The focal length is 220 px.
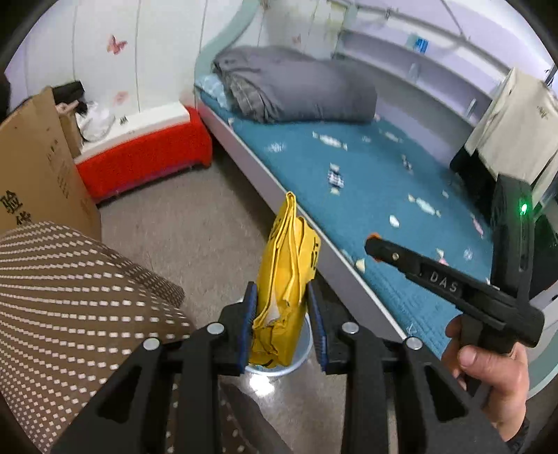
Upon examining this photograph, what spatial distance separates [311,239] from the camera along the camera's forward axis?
0.129 meters

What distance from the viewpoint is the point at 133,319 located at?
117mm

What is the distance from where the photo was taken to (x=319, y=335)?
77 mm

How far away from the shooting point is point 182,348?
0.221 feet

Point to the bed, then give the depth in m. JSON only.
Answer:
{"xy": [384, 196], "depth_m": 0.705}

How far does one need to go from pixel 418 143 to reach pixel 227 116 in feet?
4.189

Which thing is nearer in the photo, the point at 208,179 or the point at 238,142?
the point at 238,142

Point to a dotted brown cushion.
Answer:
(70, 293)

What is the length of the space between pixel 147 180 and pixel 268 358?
1.260 meters

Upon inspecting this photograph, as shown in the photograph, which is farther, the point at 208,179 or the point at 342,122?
the point at 208,179

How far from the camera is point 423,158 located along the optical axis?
1.058m

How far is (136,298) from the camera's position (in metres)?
0.128

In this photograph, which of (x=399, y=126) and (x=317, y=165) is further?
(x=399, y=126)

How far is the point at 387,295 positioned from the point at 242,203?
34.77 inches

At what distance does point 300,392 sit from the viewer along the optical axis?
642 mm

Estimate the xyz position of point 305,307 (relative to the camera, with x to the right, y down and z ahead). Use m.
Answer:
(0.014, 0.040, 0.112)

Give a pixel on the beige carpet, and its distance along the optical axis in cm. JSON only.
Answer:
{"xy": [195, 224], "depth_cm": 101.9}

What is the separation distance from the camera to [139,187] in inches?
43.06

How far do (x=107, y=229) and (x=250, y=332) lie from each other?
122.6cm

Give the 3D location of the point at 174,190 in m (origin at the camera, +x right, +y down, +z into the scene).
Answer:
(-0.617, -0.252, 1.128)

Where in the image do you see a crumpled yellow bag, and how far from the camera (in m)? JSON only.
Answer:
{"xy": [284, 279], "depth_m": 0.110}
